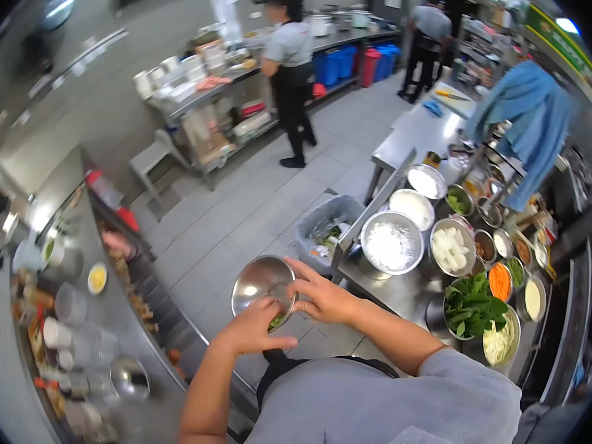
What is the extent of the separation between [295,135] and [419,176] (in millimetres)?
1314

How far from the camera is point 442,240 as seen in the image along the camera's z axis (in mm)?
570

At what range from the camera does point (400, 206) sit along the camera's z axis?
66.0 cm

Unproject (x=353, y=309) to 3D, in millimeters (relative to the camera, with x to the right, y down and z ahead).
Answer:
(105, 156, 383)

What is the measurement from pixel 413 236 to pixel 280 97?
1530mm

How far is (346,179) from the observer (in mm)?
1810

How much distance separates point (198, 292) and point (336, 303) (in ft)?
4.564

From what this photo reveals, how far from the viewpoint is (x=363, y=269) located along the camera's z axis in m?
0.671

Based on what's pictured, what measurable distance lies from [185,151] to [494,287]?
2169mm

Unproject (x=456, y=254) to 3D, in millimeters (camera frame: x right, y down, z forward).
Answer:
(478, 95, 548)

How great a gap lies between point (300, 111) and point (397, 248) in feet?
5.038

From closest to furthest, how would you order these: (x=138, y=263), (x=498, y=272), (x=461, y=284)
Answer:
(x=461, y=284) → (x=498, y=272) → (x=138, y=263)

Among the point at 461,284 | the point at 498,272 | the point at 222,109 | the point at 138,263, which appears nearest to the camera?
the point at 461,284

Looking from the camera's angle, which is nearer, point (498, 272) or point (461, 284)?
point (461, 284)

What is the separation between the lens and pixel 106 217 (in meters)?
0.991

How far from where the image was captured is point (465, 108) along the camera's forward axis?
1.157m

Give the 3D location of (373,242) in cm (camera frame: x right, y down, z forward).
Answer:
(21.6, 5.7, 60.9)

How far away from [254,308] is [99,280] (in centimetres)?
64.0

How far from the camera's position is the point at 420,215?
0.671m

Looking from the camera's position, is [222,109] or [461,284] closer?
[461,284]

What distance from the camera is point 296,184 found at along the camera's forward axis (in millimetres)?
1957

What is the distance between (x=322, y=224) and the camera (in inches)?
50.55
